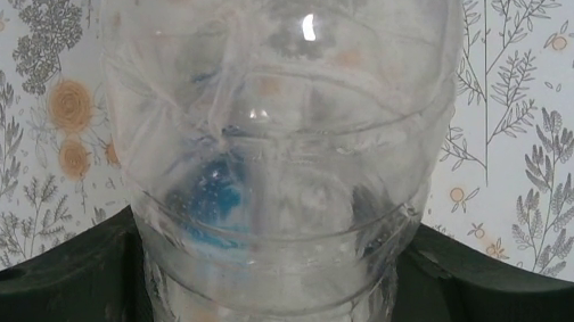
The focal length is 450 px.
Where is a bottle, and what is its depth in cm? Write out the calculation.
Pixel: (281, 27)
Edge pixels: (114, 135), (443, 135)
Size in pixels = 443 - 114 = 329 px
Physical size ≈ 23.6 cm
Distance from the camera = focal length · physical size / size in pixels = 450 · 23.6 / 329 = 32.3 cm
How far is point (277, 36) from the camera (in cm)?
30.0
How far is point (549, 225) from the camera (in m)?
0.271
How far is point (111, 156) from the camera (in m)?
0.346
